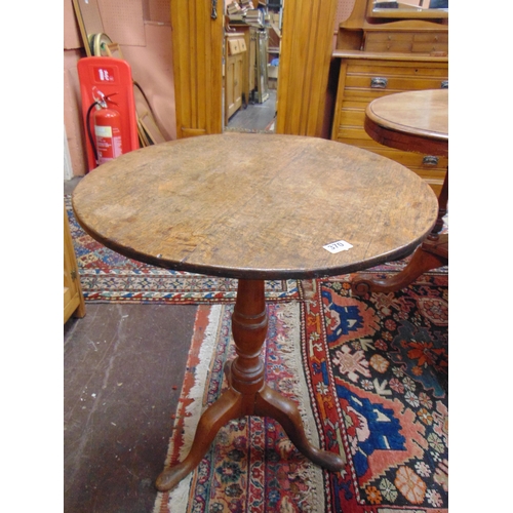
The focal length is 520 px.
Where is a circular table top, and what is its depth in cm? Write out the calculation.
Pixel: (254, 207)
Edge pixels: (73, 201), (436, 210)
Apparent span = sqrt((436 - 73)^2 + (210 - 201)^2) = 363 px
True span: about 78.5 cm
Distance from the camera = focal length * true span / apparent span = 520 * 78.5 / 363 = 112.5 cm
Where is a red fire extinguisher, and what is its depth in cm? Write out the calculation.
Pixel: (105, 130)
Edge pixels: (103, 94), (108, 161)
Apparent span = sqrt((108 - 103)^2 + (161 - 94)^2) = 67 px
True span: about 35.0 cm
Distance from the camera = focal length * true span / apparent span = 520 * 35.0 / 67 = 271.6 cm
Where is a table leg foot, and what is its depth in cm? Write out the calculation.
Pixel: (202, 438)
Edge pixels: (162, 490), (237, 393)
Apparent span = sqrt((237 - 162)^2 + (490 - 393)^2) = 123 px
True span: about 31.8 cm
Distance from the camera = focal length * true span / apparent span = 520 * 31.8 / 123 = 134.4 cm
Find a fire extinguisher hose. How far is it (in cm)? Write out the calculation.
Pixel: (89, 129)
Edge pixels: (91, 104), (95, 161)
Apparent span = sqrt((95 - 91)^2 + (161 - 104)^2) = 57 px
True span: about 31.5 cm
Distance from the camera = focal length * true span / apparent span = 520 * 31.5 / 57 = 287.4 cm
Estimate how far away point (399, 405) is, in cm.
155.8
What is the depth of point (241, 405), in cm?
138.3
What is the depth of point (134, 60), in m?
3.054
